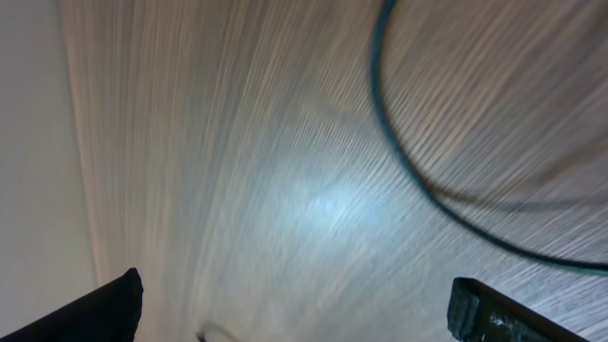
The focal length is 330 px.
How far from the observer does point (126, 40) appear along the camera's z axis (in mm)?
296

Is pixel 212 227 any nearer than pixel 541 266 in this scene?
No

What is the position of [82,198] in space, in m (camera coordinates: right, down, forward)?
(-0.338, 0.041, 0.490)

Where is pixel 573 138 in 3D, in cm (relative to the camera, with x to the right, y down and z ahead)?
(12.9, -1.5, 15.6)

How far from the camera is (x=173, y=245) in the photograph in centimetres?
40.9

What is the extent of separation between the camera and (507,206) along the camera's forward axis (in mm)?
184

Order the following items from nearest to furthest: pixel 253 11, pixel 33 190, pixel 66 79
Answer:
1. pixel 253 11
2. pixel 66 79
3. pixel 33 190

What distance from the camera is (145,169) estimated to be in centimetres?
37.0

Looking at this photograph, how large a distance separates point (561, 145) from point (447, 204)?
0.07m

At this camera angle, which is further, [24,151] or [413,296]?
[24,151]

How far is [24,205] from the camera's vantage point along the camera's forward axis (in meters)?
0.42

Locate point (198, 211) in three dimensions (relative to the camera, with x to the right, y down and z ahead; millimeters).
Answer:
(-114, 43, 349)

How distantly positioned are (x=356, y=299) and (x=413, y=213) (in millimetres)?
106

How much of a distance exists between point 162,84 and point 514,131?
0.28 metres

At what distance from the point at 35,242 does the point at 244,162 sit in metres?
0.40

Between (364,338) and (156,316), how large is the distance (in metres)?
0.40

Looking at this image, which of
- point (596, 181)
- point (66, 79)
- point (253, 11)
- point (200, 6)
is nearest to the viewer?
point (596, 181)

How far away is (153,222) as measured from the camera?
1.348ft

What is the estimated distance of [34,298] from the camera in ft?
1.70

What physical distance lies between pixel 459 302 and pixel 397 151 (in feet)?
0.40

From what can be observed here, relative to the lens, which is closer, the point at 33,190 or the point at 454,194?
the point at 454,194

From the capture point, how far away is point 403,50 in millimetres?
180

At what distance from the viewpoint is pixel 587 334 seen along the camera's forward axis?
19.0 cm
